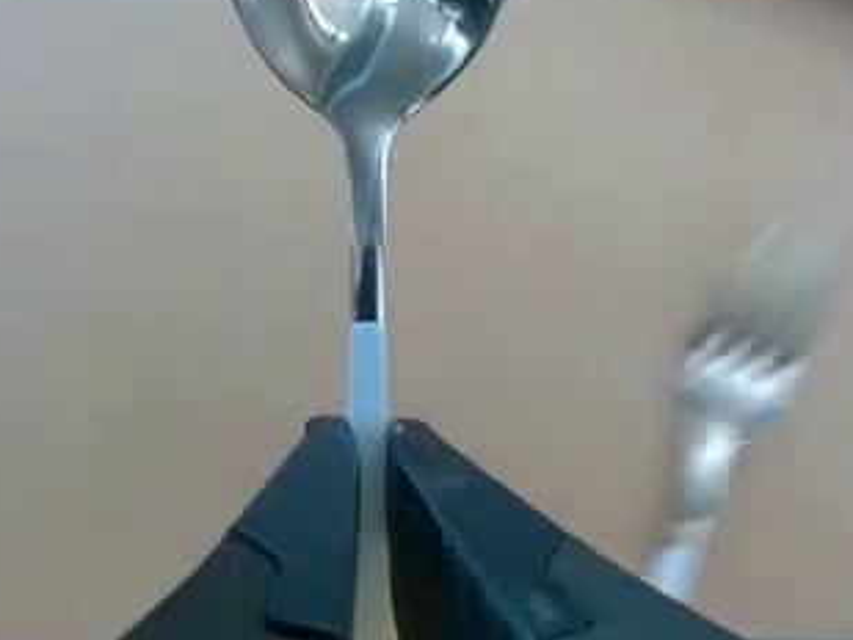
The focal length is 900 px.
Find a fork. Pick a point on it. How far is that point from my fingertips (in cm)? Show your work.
Where the fingertips would meet: at (394, 475), depth ≈ 10.9 cm
Fork: at (766, 318), depth ≈ 26.3 cm
Forward = object depth - fingertip depth = 26.3 - 10.9 = 15.4 cm
Right of the fingertips ≈ 12.5 cm
Down from the fingertips ≈ -2.0 cm
Total distance = √(forward² + right² + down²) = √(15.4² + 12.5² + (-2.0)²) = 19.9 cm
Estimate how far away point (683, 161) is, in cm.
27.0
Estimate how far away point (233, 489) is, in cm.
25.8
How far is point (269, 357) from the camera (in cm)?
26.4
